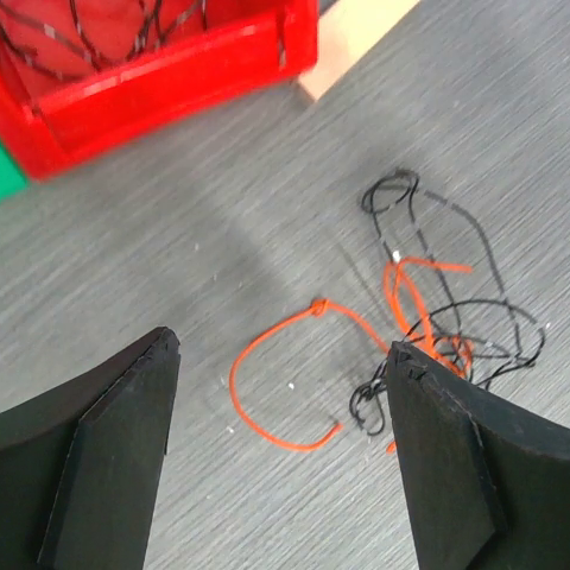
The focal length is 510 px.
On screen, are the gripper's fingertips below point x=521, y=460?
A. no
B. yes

A

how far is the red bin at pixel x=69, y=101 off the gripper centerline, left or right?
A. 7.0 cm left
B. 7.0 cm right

A

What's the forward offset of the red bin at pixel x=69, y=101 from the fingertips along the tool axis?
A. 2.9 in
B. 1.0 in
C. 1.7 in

A

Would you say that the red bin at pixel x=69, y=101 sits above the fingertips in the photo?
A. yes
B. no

A

